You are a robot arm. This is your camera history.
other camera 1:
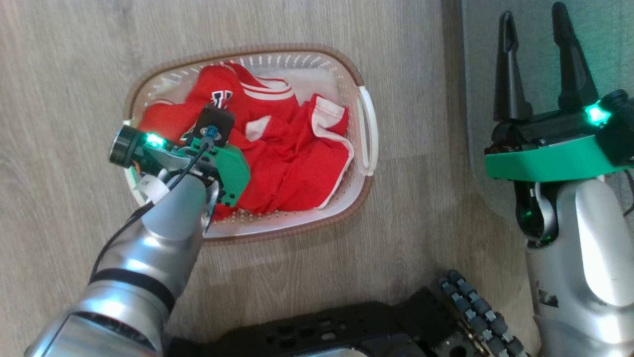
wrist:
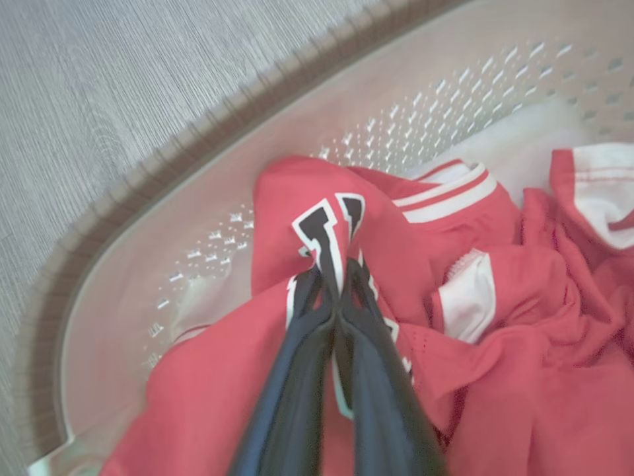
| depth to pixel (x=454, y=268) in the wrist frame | 6 inches |
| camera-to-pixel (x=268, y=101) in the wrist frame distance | 4 inches |
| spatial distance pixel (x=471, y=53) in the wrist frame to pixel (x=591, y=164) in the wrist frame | 3 inches |
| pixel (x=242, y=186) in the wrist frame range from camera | 5 inches |
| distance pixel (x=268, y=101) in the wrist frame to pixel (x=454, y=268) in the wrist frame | 4 inches |
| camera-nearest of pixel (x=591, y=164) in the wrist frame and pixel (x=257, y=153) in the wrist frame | pixel (x=257, y=153) in the wrist frame |
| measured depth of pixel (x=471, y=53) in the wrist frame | 5 inches |
